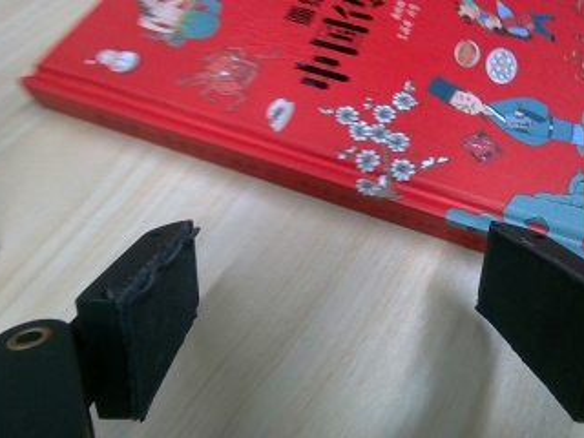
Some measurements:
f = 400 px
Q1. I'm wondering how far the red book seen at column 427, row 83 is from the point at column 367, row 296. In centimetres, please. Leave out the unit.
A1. 7.4

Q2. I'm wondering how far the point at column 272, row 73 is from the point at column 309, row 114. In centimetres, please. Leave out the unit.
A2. 2.1

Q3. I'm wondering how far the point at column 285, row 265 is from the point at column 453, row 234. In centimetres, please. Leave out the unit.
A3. 4.8

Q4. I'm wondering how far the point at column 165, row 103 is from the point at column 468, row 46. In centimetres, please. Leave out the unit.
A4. 10.5

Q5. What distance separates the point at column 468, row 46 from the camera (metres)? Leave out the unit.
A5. 0.137

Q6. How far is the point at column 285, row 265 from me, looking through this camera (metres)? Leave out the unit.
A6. 0.112

